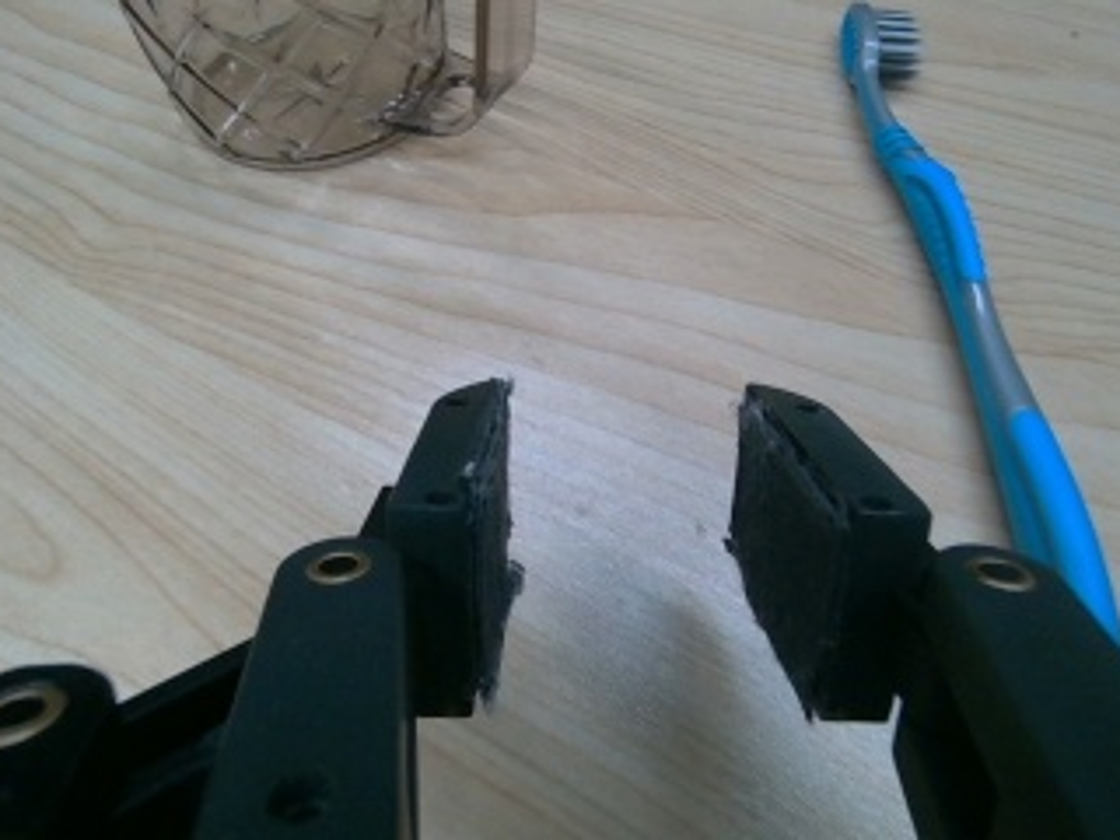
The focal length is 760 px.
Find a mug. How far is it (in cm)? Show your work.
Location: (302, 78)
Opposite edges: (166, 84), (509, 84)
Apparent span = 509 - 166 = 343 px
Actual span: about 7.8 cm
Distance = focal length * actual span / apparent span = 760 * 7.8 / 343 = 17.3 cm
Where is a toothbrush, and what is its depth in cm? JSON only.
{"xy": [1051, 523], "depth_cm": 11.7}
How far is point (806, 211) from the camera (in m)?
0.173
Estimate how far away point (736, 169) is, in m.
0.181
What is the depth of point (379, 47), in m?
0.166
